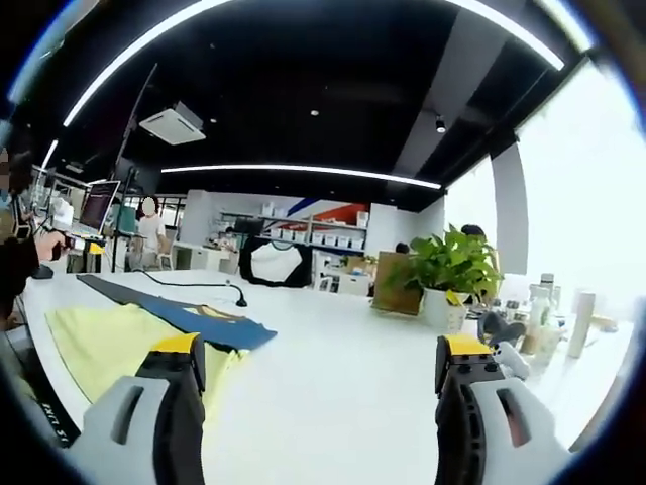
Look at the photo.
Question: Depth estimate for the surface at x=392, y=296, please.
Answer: 85 cm or so.

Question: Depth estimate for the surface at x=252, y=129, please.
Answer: 319 cm or so.

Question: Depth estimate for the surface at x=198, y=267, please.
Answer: 327 cm or so.

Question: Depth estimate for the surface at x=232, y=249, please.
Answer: 443 cm or so.

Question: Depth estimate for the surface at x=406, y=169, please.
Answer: 362 cm or so.

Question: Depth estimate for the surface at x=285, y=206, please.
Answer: 564 cm or so.

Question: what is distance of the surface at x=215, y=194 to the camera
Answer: Approximately 591 cm.

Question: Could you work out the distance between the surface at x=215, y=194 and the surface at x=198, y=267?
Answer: Somewhere around 345 cm.

